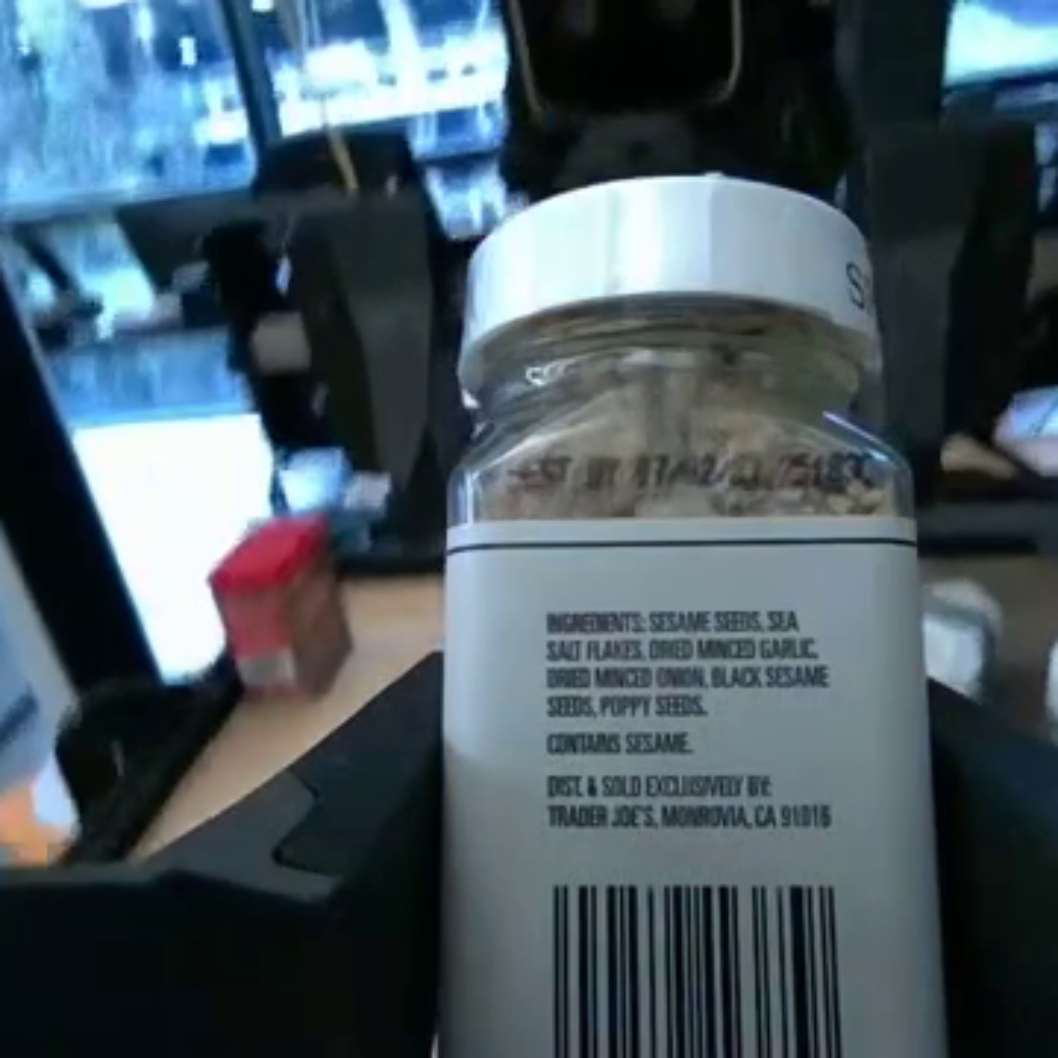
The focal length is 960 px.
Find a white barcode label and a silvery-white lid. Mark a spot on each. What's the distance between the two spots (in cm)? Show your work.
White barcode label: pixel (695, 965), depth ≈ 7.6 cm
Silvery-white lid: pixel (653, 236), depth ≈ 8.6 cm
Offset across the image ≈ 6.2 cm
Depth offset = 8.6 − 7.6 = 1.0 cm
Distance = √(offset across the image² + depth offset²) = √(6.2² + 1.0²) = 6.3 cm
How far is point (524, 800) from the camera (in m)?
0.079
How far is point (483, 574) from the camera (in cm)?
8.5
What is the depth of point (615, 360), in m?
0.087
